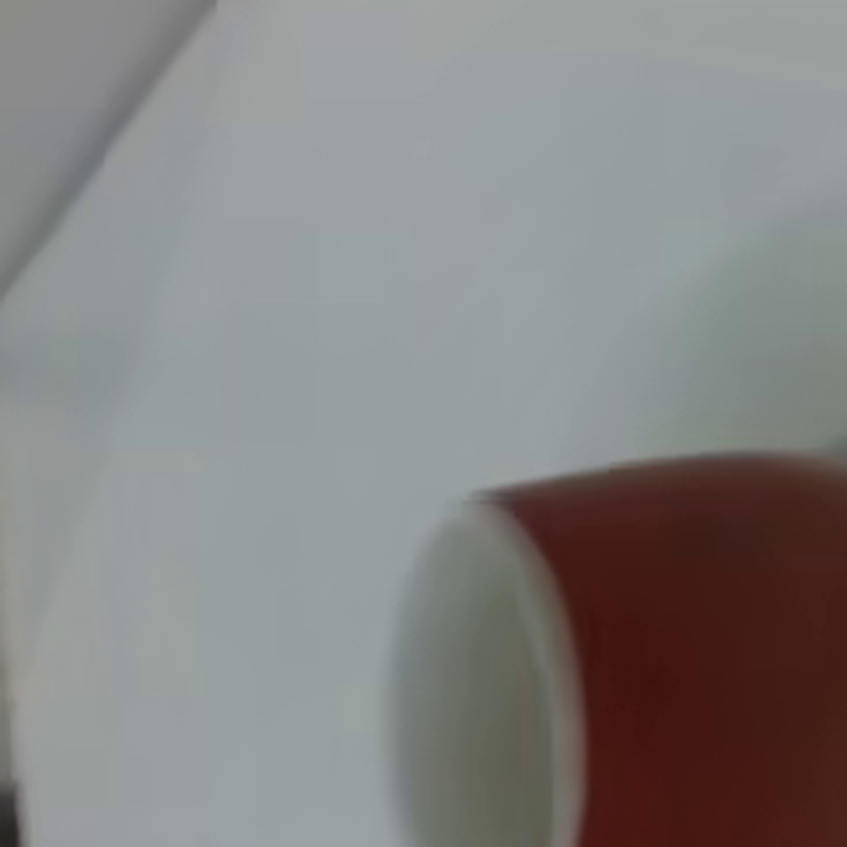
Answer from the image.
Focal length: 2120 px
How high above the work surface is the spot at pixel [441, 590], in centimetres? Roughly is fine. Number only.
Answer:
9
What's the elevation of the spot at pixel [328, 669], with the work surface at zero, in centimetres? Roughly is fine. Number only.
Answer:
0
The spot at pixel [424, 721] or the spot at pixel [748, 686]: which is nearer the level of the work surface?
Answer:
spot at pixel [748, 686]
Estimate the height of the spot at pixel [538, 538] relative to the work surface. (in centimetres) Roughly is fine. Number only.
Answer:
9
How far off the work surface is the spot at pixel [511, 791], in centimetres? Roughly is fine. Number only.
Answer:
7
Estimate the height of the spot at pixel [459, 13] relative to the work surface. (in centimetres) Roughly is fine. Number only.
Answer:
0
